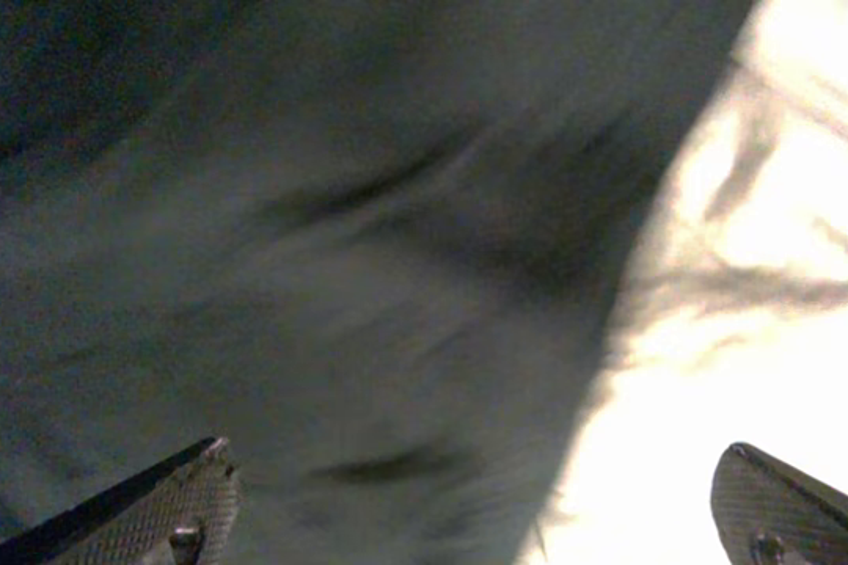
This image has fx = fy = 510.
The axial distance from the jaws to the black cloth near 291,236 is 158 millimetres.
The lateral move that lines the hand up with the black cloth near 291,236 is 88 millimetres left.
